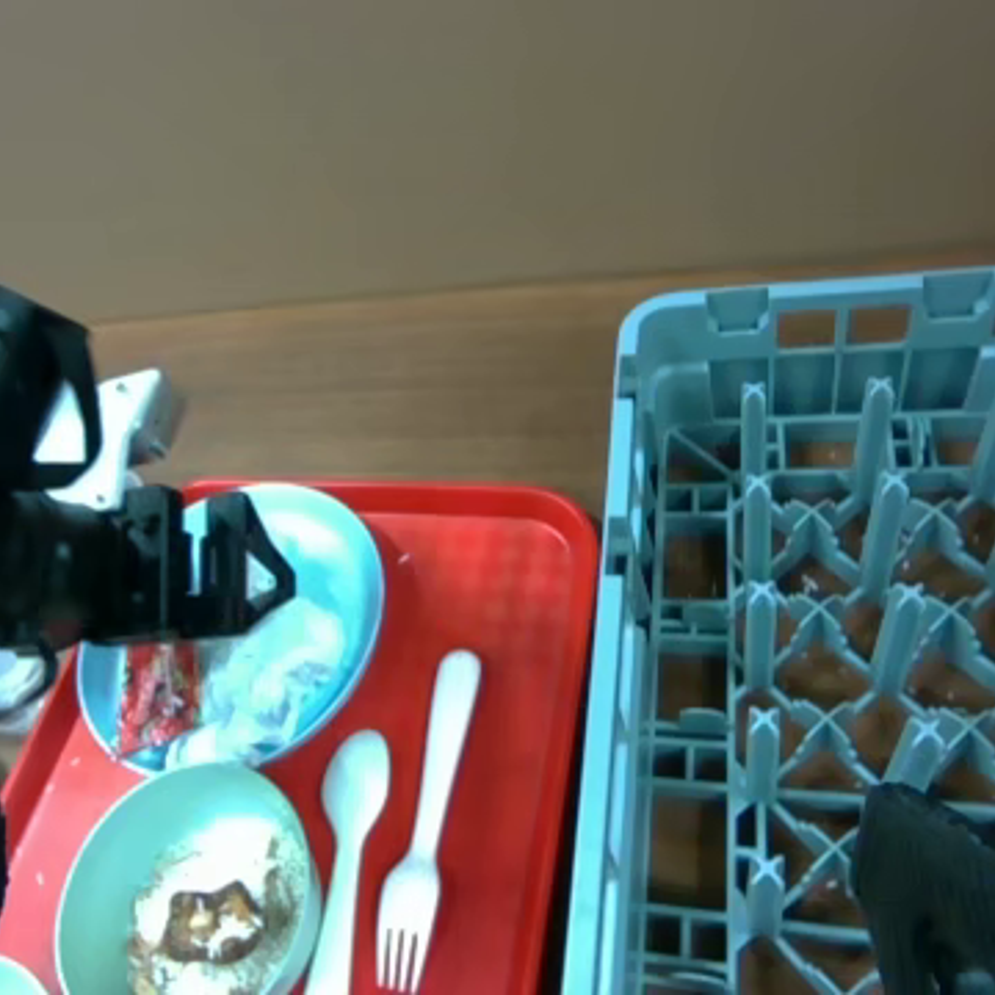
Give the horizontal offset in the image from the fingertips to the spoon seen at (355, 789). Around 0.037 m left.
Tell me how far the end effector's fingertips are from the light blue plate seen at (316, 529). Around 0.440 m, I'd say.
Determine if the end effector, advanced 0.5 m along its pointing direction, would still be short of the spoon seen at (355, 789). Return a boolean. False
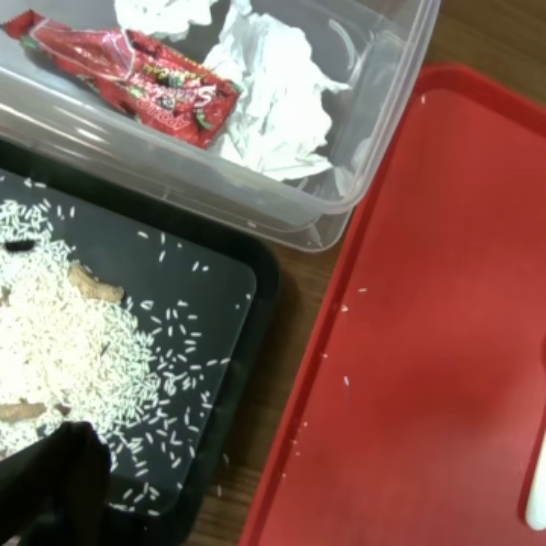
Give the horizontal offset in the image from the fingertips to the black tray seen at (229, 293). Around 0.074 m left.
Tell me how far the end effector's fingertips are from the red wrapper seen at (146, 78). Around 0.283 m, I'd say.
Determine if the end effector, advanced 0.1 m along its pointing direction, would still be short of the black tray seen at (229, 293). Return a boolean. True
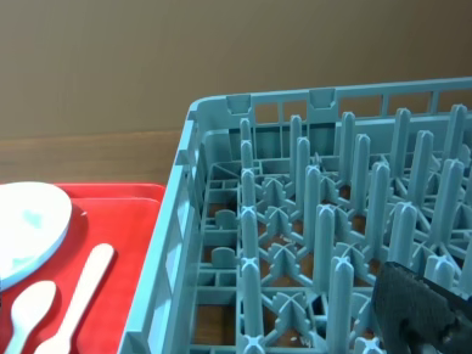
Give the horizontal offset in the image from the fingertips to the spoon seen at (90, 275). Around 0.088 m left.
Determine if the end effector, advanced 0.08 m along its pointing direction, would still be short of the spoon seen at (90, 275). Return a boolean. True
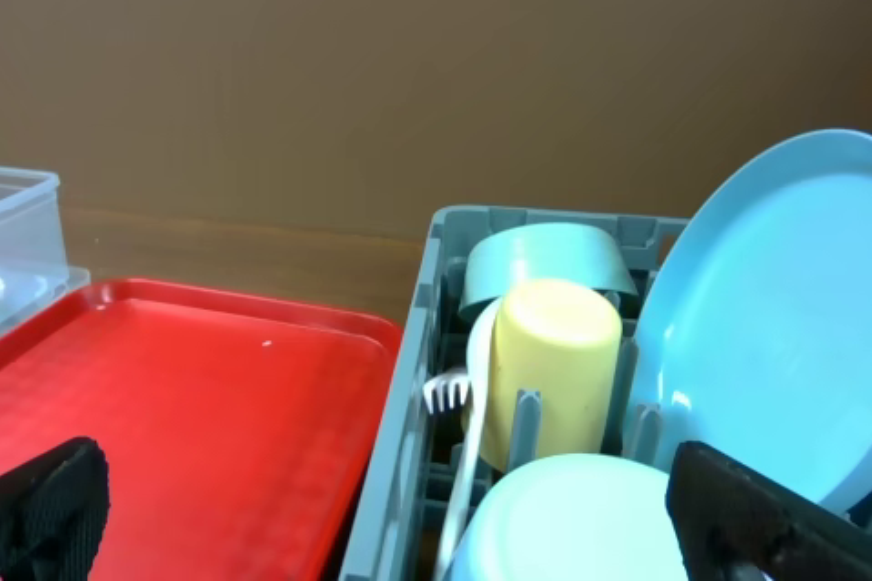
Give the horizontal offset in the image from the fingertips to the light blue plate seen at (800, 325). Around 0.182 m right.
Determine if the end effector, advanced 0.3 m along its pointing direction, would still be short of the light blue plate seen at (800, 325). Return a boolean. False
